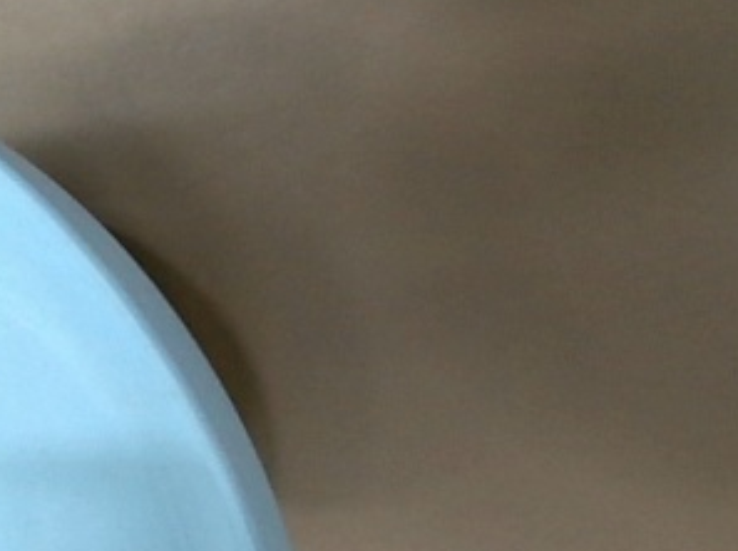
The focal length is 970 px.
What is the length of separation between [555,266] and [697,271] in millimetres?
46

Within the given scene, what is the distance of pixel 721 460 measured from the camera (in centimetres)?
33.4

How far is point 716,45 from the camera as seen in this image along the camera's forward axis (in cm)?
28.3

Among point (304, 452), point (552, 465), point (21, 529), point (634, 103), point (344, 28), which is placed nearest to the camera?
point (21, 529)

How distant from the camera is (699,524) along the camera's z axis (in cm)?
34.7

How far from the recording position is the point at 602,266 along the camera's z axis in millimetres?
324

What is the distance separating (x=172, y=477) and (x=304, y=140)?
187 mm

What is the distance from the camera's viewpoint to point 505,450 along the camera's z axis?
1.206ft

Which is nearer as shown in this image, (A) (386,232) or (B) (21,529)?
(B) (21,529)

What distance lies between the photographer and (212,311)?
397mm

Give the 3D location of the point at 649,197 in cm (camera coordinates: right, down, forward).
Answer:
(9.0, -2.5, 30.8)

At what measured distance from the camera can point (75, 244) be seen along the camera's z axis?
15.2 centimetres

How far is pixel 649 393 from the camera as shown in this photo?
335 millimetres

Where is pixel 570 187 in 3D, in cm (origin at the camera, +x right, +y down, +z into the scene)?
(6.6, -2.9, 31.7)

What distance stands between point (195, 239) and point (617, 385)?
172mm

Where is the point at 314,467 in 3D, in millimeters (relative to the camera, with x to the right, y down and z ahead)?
(-23, 83, 410)

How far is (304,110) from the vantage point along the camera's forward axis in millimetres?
345

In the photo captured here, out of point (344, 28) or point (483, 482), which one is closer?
point (344, 28)

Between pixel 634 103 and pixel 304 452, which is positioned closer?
pixel 634 103

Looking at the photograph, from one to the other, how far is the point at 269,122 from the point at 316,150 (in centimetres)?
2.0

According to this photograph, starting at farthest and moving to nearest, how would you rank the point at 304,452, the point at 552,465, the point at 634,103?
the point at 304,452 > the point at 552,465 > the point at 634,103

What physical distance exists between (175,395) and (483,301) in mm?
208

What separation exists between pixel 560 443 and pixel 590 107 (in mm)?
126
